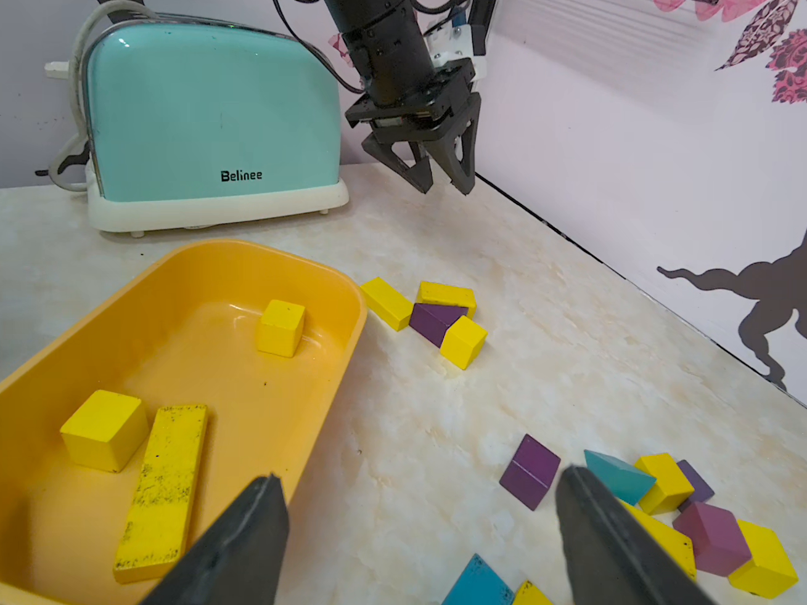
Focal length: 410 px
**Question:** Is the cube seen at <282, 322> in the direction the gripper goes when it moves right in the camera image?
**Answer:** No

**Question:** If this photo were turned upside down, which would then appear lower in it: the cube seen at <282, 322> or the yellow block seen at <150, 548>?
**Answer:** The cube

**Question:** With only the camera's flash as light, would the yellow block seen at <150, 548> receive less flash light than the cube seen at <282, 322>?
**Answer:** No

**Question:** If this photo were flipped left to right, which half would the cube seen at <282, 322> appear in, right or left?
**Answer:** Right

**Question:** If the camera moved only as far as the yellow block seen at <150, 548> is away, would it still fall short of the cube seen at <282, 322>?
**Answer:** Yes

